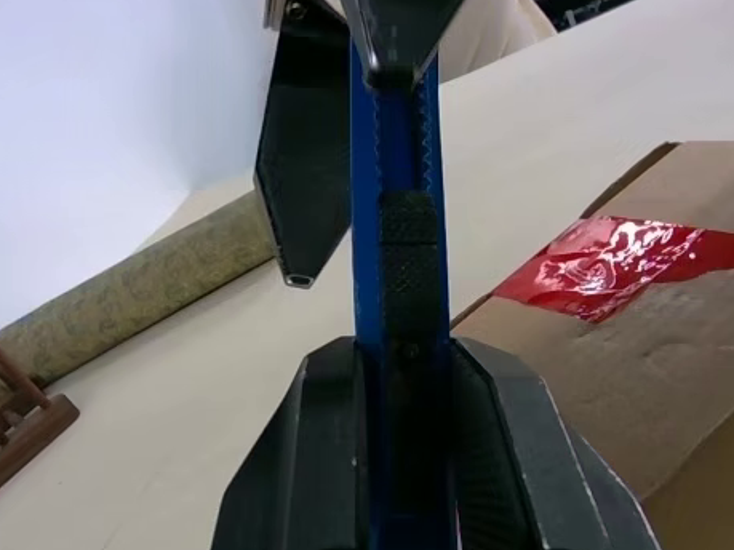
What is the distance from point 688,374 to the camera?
13.2 centimetres

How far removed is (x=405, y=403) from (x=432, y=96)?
47mm

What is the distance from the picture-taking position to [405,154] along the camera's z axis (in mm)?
97

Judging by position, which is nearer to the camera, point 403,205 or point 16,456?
point 403,205

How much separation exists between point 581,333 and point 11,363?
1.431 ft

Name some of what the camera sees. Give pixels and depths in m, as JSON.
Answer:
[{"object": "blue cutter", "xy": [392, 255], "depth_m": 0.092}]

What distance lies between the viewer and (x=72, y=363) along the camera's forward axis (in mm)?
557

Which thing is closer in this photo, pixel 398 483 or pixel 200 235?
pixel 398 483

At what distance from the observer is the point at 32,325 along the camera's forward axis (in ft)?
1.831

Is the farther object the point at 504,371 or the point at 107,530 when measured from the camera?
the point at 107,530

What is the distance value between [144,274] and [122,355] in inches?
3.24

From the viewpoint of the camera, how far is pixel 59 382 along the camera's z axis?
56.0 cm

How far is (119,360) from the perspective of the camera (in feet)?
1.797

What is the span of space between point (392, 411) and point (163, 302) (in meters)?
0.477

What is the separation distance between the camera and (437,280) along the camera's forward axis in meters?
0.092

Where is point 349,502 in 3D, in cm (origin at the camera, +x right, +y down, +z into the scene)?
(-0.2, 2.3, 6.2)

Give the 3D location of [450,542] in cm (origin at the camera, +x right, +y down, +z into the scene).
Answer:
(1.2, 3.8, 8.7)

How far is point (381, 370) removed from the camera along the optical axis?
8.8cm
